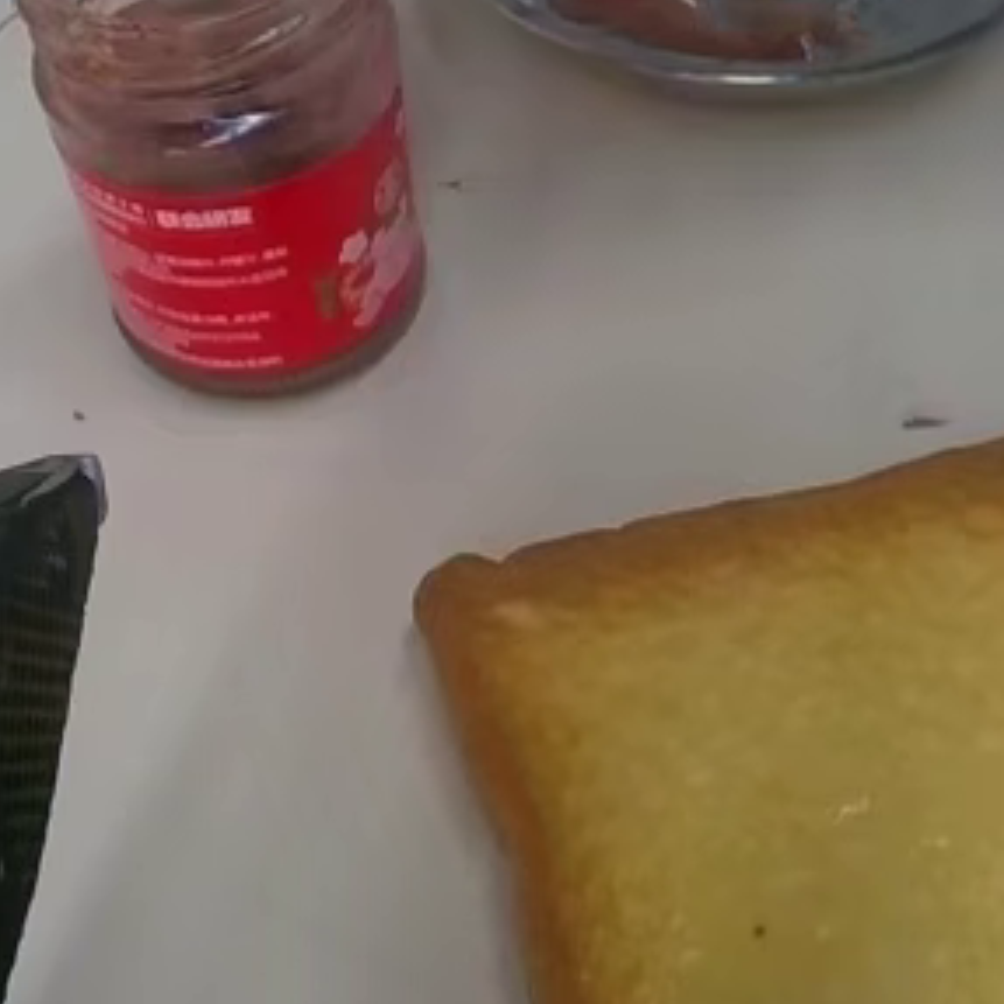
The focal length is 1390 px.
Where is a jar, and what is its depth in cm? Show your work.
Pixel: (225, 124)
Opposite edges: (63, 161), (398, 110)
Size in pixels = √((398 − 63)² + (161 − 110)²) = 339 px
True size ≈ 5.2 cm
Depth = focal length × true size ÷ size in pixels = 1390 × 5.2 ÷ 339 = 21.3 cm
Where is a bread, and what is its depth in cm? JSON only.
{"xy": [862, 953], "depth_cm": 15.9}
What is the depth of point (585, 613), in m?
0.19
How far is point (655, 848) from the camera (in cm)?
16.9
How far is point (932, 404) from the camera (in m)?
0.24
